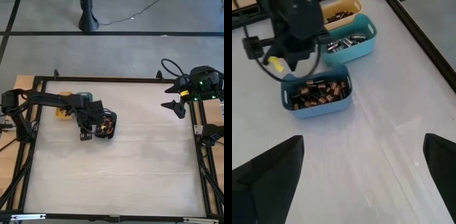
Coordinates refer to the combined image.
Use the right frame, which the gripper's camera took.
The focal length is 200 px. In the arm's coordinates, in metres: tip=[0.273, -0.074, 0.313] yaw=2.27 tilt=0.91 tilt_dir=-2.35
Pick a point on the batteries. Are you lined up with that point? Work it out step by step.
Batteries: pixel (318, 92)
Where the gripper would land if lowered vertically: (369, 208)
Offset right in the picture ≈ -0.108 m
Offset up in the picture ≈ 0.252 m
Picture right, in the arm's axes = (cos(yaw), sin(yaw)) = (cos(2.27), sin(2.27)) = (-0.644, 0.765)
Picture up, in the arm's axes = (-sin(yaw), cos(yaw)) = (-0.765, -0.644)
Move = offset right × picture right + offset up × picture up = -0.108 × (-0.644, 0.765) + 0.252 × (-0.765, -0.644) = (-0.123, -0.245) m
New position = tip + move = (0.273, -0.074) + (-0.123, -0.245) = (0.150, -0.319) m
Length of the move = √((-0.123)² + (-0.245)²) = 0.274 m
Lined up (within 0.02 m)? 0.274 ≥ 0.02, so no
